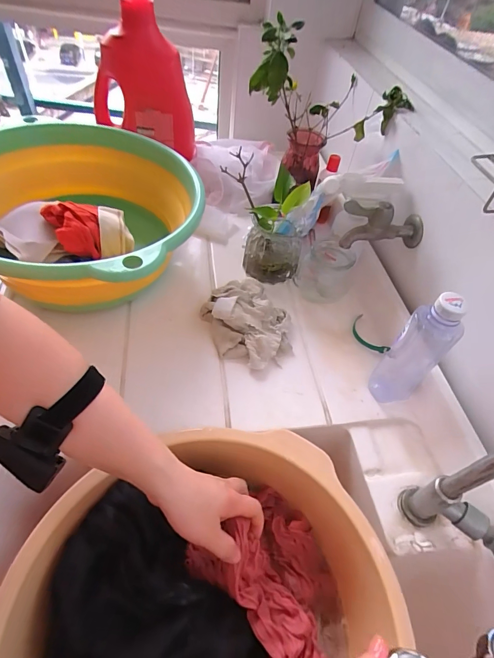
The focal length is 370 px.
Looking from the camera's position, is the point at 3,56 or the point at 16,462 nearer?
the point at 16,462

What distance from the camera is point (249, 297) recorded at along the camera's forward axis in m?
0.580

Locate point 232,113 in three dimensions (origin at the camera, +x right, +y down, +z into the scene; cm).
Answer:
(-3.9, -59.8, 101.2)

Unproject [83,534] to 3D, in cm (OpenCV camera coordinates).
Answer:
(-17.1, 21.6, 39.0)

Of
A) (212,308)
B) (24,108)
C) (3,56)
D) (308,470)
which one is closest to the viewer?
(308,470)

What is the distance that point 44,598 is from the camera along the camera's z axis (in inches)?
14.30

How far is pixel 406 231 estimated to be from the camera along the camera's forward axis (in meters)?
0.559

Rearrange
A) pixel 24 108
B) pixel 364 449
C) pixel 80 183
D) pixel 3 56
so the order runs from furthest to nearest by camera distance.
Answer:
pixel 24 108 > pixel 3 56 > pixel 80 183 > pixel 364 449

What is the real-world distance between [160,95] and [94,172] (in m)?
0.192

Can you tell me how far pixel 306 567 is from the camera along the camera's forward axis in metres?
0.457

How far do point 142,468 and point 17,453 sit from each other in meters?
0.112

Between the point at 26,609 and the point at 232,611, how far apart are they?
199 mm

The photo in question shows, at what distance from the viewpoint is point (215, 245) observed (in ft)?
2.326

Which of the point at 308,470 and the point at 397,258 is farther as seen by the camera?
the point at 397,258

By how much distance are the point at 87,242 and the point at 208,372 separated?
253 mm

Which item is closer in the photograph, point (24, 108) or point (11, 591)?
point (11, 591)

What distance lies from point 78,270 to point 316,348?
1.159ft

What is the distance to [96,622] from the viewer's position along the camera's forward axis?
0.343m

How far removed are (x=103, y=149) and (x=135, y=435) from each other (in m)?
0.527

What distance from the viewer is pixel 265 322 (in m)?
0.553

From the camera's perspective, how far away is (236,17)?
0.919 metres

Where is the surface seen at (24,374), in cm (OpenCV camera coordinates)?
(-18.2, 3.7, 30.3)

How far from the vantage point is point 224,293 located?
57.2cm
